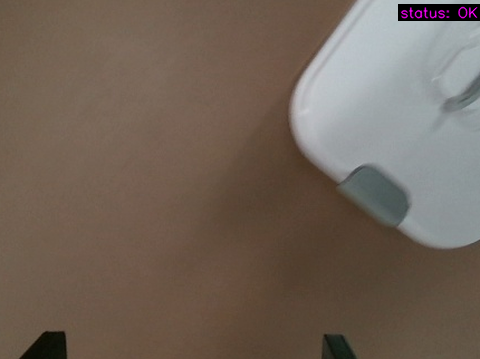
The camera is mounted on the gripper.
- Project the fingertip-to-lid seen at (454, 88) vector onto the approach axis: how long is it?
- About 22.5 cm, forward only.
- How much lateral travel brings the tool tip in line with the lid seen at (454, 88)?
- Best guess: 21.3 cm to the right.
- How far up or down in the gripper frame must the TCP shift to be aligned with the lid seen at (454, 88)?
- Should be 12.4 cm up.
